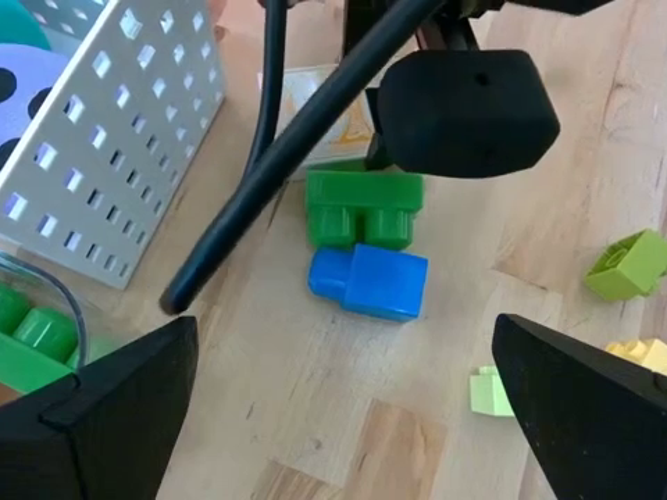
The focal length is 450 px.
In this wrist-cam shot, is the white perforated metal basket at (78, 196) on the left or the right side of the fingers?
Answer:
Left.
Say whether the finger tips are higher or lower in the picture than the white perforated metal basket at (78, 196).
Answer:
Lower.
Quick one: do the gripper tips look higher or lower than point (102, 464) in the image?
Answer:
Higher.
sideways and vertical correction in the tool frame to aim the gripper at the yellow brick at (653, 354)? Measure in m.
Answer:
0.161 m to the right and 0.067 m down.
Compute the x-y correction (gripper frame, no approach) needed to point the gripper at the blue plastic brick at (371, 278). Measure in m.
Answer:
0.021 m to the right and 0.034 m down.
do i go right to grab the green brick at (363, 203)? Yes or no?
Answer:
Yes.
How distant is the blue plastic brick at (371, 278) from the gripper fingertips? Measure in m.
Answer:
About 0.121 m.
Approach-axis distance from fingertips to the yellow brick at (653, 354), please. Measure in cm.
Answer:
About 9.5 cm.
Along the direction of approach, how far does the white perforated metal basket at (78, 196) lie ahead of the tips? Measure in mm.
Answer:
About 81 mm.
